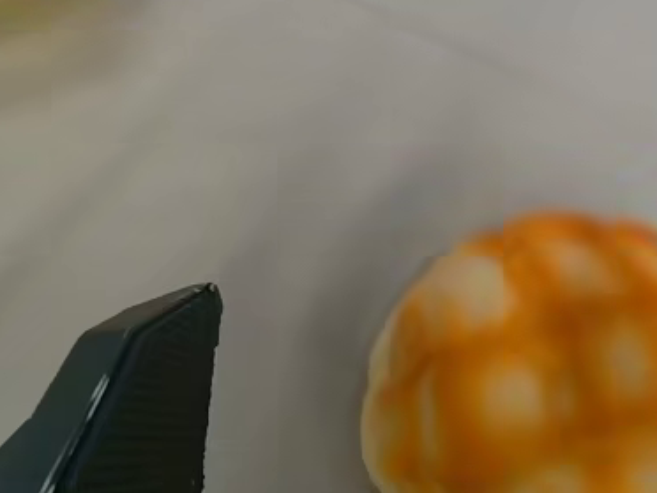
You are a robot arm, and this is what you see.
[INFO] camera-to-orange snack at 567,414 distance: 10.6 cm
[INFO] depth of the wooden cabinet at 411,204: not in the image
